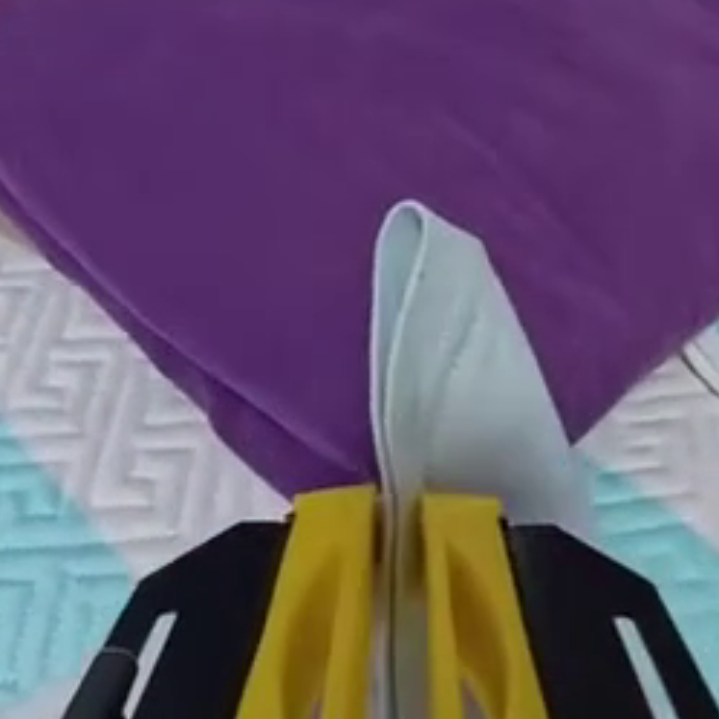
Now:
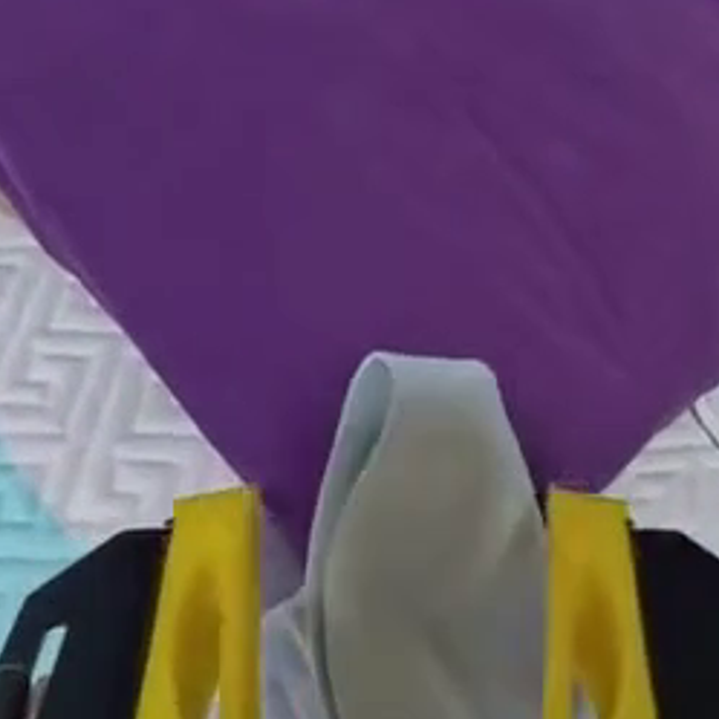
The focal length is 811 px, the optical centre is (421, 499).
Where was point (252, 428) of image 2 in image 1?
[258, 401]
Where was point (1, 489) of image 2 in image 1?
[25, 486]
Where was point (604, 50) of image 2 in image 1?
[564, 30]
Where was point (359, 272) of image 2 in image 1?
[347, 250]
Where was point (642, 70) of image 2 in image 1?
[602, 45]
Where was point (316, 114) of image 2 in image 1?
[296, 114]
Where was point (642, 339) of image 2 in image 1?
[622, 286]
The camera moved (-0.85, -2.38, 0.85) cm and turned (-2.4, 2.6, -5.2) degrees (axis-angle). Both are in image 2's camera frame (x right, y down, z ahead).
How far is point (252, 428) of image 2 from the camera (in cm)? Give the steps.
Match in image 1: (258, 401)
Lens distortion: small
With the camera's turn undone = (258, 401) rotated by (2.4, -2.6, 5.2) degrees = (230, 349)
Disparity in y = 349 - 428 = -79 px
Pixels from centre = 349 - 499 = -150 px
Depth = (focal length · move down - pixels from centre · move ahead) / disparity = (811 · (-2.38) - (-150) · 0.85) / (-79) = (-1930.18 - (-127.5)) / (-79) = -1802.68 / (-79) = 22.8 cm
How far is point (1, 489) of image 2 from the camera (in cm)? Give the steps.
Match in image 1: (25, 486)
Lens distortion: too large to triangulate
Estimated depth ≈ 23.3 cm
